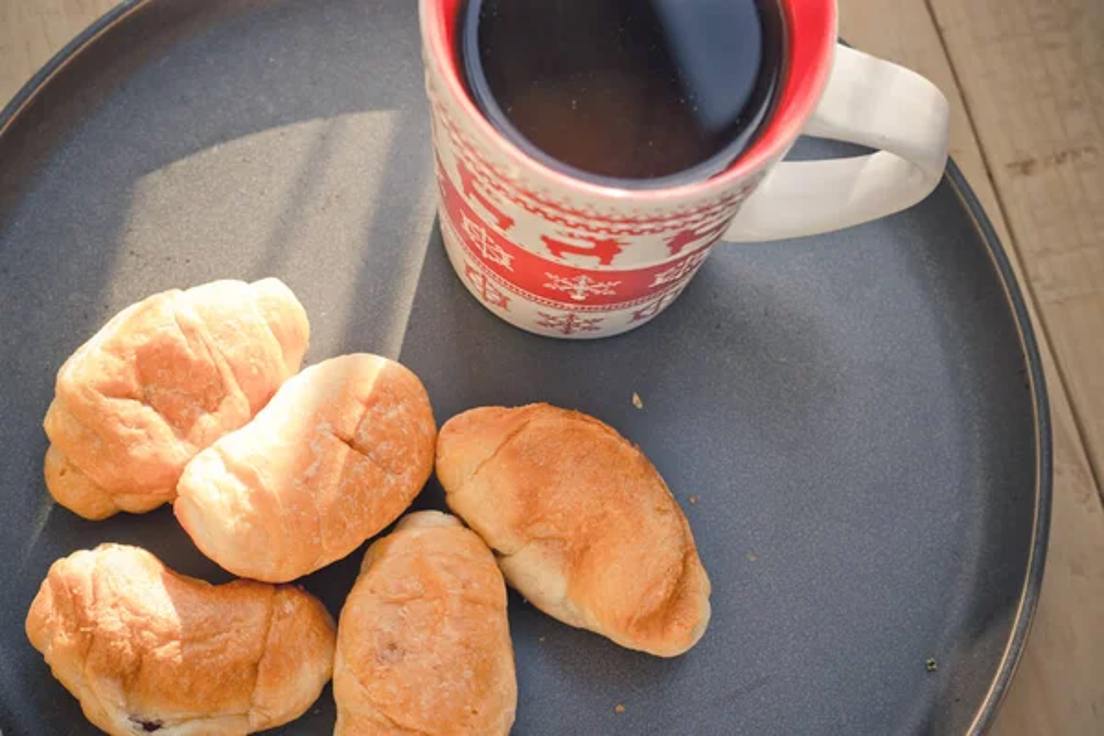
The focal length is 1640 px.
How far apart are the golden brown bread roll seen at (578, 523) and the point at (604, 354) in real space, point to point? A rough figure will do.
49mm
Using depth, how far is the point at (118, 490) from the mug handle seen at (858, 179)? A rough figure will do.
180mm
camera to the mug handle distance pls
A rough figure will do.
370mm
